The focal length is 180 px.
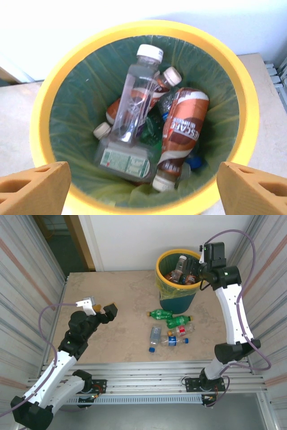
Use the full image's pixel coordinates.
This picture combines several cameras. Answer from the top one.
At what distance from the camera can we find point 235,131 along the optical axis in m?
0.198

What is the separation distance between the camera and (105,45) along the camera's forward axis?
0.286 meters

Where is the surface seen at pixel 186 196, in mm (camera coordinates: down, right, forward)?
(87, 42, 169)

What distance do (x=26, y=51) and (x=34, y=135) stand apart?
19.78 inches

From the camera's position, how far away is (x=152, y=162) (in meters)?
0.285

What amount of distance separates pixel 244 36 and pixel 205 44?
378 mm

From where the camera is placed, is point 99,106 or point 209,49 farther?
point 99,106

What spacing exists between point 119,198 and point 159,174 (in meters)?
0.083

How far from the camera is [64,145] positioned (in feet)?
0.795

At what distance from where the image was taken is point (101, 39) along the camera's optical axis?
0.278 metres

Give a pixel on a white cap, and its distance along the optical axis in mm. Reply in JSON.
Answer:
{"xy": [150, 52], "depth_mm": 263}

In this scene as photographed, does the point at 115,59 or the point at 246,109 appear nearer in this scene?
the point at 246,109

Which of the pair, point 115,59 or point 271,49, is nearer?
point 115,59

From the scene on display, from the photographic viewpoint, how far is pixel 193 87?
0.316 metres

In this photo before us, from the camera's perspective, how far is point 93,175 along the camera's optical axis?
24.7cm

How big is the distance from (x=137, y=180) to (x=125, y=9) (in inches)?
16.14

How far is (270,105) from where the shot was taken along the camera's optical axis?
0.487 m

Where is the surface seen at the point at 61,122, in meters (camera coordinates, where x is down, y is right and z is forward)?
(0.024, -0.118, 0.256)
